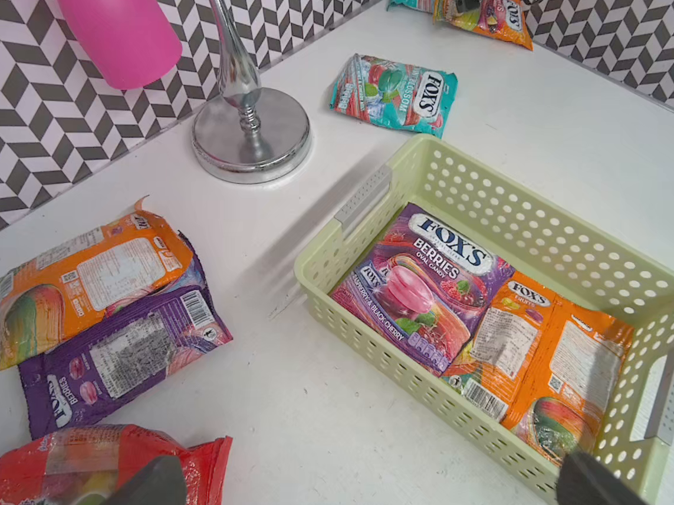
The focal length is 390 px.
The camera's distance to the red bag located at (x=32, y=490) comes out to 26.3cm.
The purple bag located at (x=111, y=363) has a width of 7.2cm.
The orange candy bag located at (x=119, y=262) and the purple bag located at (x=111, y=363) sit about 8.3cm from each other.
